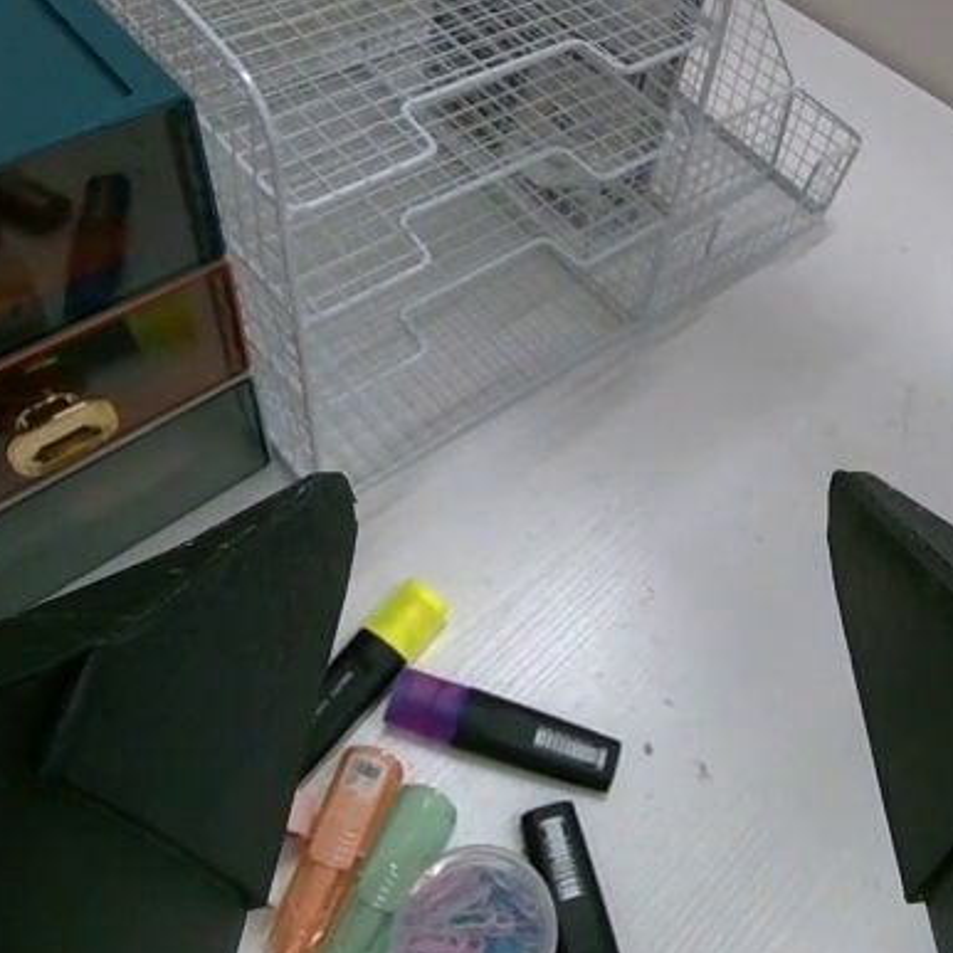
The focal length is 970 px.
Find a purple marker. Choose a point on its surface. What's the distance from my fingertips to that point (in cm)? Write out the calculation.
Where the fingertips would meet: at (583, 492), depth ≈ 14.9 cm
Purple marker: at (457, 717), depth ≈ 42.4 cm
Ahead = object depth - fingertip depth = 42.4 - 14.9 = 27.5 cm
Right of the fingertips ≈ -6.6 cm
Down from the fingertips ≈ 12.9 cm
Straight-line distance = √(ahead² + right² + down²) = √(27.5² + (-6.6)² + 12.9²) = 31.1 cm
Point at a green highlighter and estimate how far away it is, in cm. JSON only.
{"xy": [420, 828], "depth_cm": 39.6}
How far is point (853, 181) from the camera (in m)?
0.713
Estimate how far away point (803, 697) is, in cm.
46.8
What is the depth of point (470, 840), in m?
0.408
